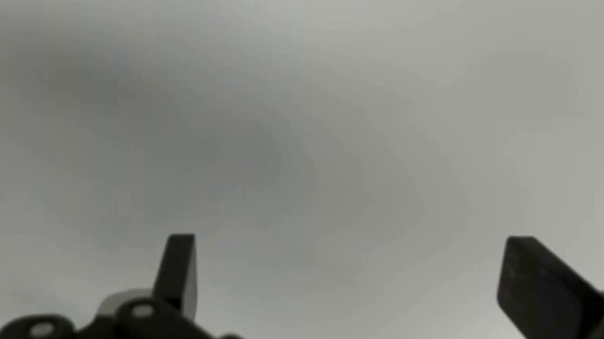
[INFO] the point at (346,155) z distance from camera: 26.7 cm
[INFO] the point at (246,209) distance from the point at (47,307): 10.2 cm
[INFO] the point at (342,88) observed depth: 25.6 cm
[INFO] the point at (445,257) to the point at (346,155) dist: 8.3 cm
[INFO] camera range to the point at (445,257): 30.3 cm
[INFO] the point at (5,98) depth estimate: 21.6 cm
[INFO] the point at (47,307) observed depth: 25.0 cm
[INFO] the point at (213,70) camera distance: 23.6 cm
